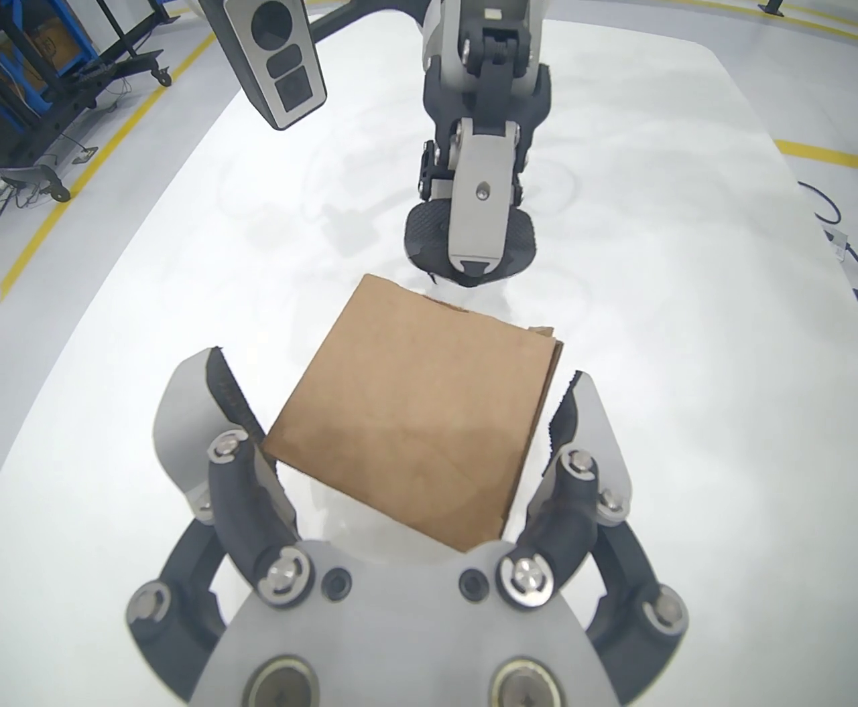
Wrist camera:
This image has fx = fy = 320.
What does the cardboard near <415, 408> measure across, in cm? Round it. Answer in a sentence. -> Measured across, the cardboard near <415, 408> comes to 8 cm.
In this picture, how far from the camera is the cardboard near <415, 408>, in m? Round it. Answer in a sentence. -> The depth of the cardboard near <415, 408> is 0.11 m.
